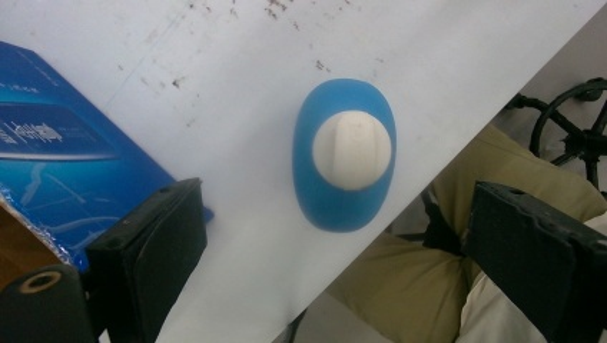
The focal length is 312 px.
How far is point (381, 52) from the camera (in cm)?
30.3
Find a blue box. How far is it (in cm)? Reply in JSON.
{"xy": [60, 165], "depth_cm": 20.6}
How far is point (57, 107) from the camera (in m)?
0.258
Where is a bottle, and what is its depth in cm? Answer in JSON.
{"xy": [344, 155], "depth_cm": 12.3}
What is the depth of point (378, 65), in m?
0.305
